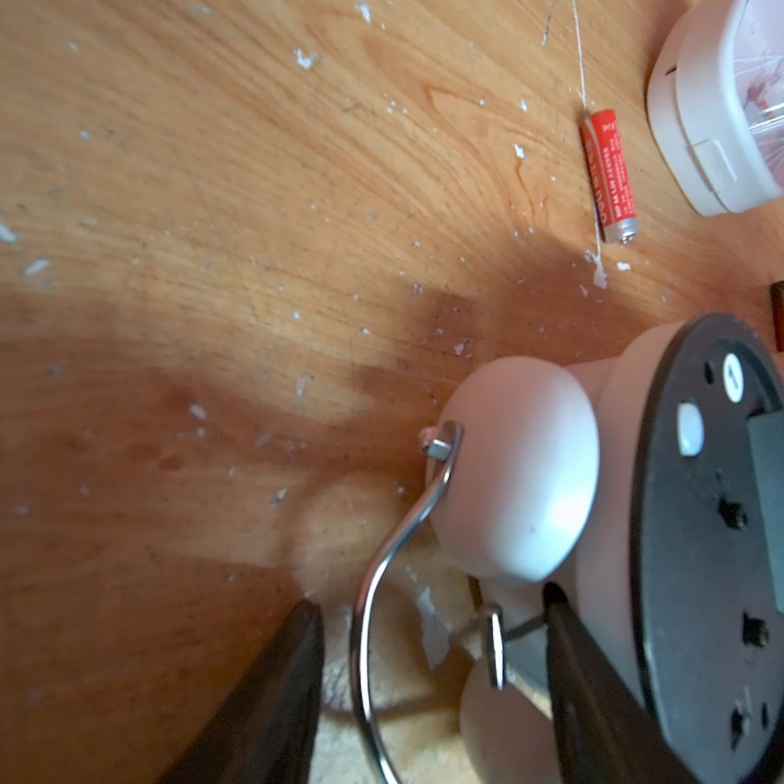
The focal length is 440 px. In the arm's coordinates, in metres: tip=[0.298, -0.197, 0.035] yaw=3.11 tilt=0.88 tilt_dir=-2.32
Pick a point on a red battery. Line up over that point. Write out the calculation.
Red battery: at (603, 145)
Going straight down, the gripper lands at: (391, 604)
Error right in the picture ≈ 0.088 m
Error up in the picture ≈ 0.149 m
Picture right, in the arm's axes = (cos(yaw), sin(yaw)) = (cos(3.11), sin(3.11)) = (-1.000, 0.032)
Picture up, in the arm's axes = (-sin(yaw), cos(yaw)) = (-0.032, -1.000)
Move = error right × picture right + error up × picture up = 0.088 × (-1.000, 0.032) + 0.149 × (-0.032, -1.000) = (-0.093, -0.146) m
Goal = tip + move = (0.298, -0.197) + (-0.093, -0.146) = (0.205, -0.343) m
Length of the move = √((-0.093)² + (-0.146)²) = 0.173 m
Already lined up (within 0.02 m)? 0.173 ≥ 0.02, so no
